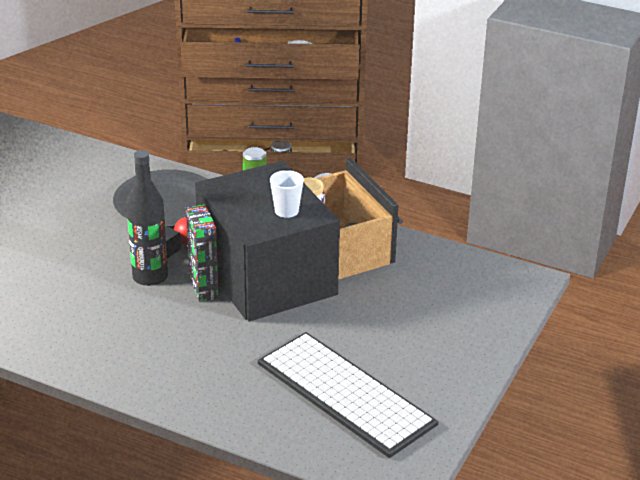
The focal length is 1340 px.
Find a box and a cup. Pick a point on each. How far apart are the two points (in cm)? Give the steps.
Box: pixel (202, 252), depth ≈ 270.6 cm
Cup: pixel (286, 192), depth ≈ 265.7 cm
Difference across the image ≈ 20.9 cm
Depth difference = 270.6 − 265.7 = 4.9 cm
Distance = √(difference across the image² + depth difference²) = √(20.9² + 4.9²) = 21.5 cm
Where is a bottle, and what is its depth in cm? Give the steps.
Position in the image: (146, 226)
Edge pixels: (128, 219), (164, 216)
Apparent size = √((164 − 128)² + (219 − 216)²) = 36 px
Actual size ≈ 7.3 cm
Depth = focal length × actual size / apparent size = 1340 × 7.3 / 36 = 271.7 cm
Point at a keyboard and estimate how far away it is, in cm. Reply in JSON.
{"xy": [348, 394], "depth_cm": 251.7}
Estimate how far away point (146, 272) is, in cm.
279.8
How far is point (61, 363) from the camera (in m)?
2.606
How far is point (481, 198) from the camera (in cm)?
429.7
